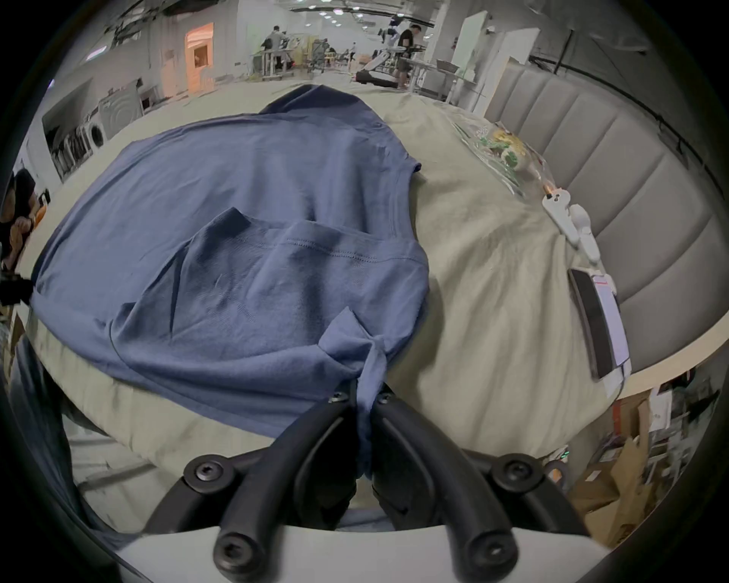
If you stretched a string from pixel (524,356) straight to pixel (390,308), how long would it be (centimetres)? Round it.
13 cm
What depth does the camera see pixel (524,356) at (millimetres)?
149 mm
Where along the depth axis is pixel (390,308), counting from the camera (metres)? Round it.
0.14 m
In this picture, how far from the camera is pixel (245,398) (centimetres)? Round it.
10 cm
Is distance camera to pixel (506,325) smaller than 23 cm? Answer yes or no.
yes
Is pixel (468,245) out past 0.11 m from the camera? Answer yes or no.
yes
